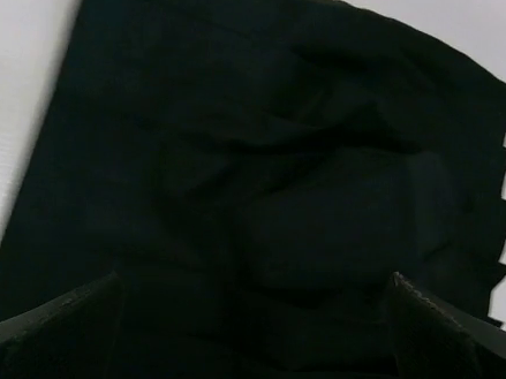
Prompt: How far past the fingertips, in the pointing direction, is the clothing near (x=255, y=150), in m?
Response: Close to 0.160 metres.

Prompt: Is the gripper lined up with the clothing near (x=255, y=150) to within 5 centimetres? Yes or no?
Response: No

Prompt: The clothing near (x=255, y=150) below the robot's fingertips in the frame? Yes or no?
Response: No.

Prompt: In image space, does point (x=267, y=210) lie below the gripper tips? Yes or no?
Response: No.

